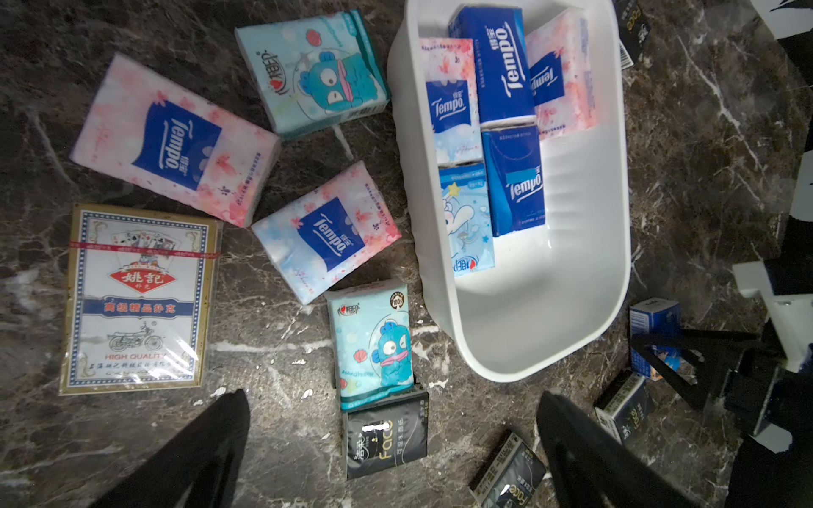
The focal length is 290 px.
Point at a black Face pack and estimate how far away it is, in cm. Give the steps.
Location: (384, 435)
Endpoints: (346, 444), (427, 418)
Apparent size = sqrt((427 - 346)^2 + (444 - 418)^2) = 85 px
Physical size ≈ 6.0 cm
Distance = focal length * physical size / apparent size = 290 * 6.0 / 85 = 20.5 cm
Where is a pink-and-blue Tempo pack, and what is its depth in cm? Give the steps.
Location: (325, 233)
Endpoints: (275, 267), (384, 202)
Apparent size = sqrt((384 - 275)^2 + (267 - 202)^2) = 127 px
Physical size ≈ 7.3 cm
Distance = focal length * physical size / apparent size = 290 * 7.3 / 127 = 16.7 cm
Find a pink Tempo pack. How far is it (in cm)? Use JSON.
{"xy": [175, 140], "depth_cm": 13.7}
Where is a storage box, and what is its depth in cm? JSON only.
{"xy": [550, 308], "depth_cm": 25.0}
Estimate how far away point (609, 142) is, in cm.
21.0
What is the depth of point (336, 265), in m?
0.170
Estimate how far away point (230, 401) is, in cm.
8.2
